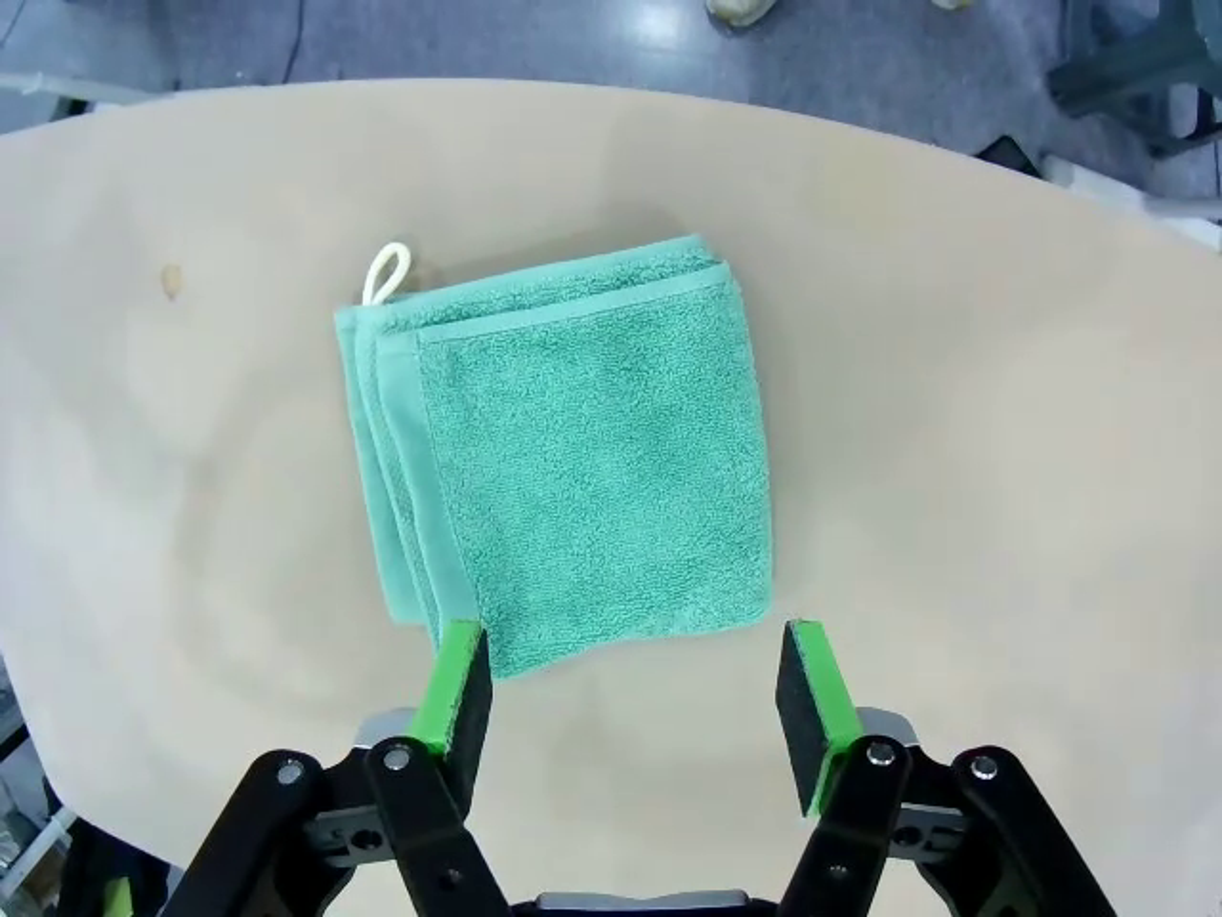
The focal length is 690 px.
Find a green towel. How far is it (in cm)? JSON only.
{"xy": [575, 449], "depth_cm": 29.7}
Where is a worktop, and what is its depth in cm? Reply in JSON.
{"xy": [993, 383], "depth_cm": 29.3}
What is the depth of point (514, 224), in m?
0.292
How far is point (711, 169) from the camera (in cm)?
27.8
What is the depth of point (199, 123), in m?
0.285
